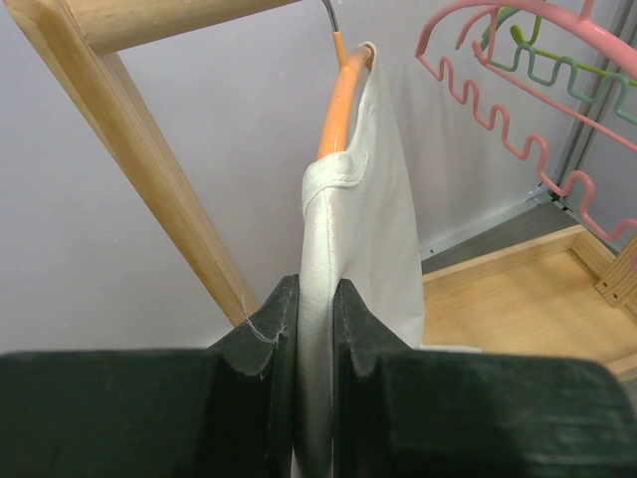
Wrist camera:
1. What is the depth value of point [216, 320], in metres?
~0.655 metres
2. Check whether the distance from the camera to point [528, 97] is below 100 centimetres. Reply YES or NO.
YES
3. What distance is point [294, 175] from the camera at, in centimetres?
~52.6 centimetres
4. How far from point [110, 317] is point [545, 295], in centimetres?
~68.2 centimetres
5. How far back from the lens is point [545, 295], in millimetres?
~644 millimetres
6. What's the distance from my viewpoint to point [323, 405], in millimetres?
~113 millimetres
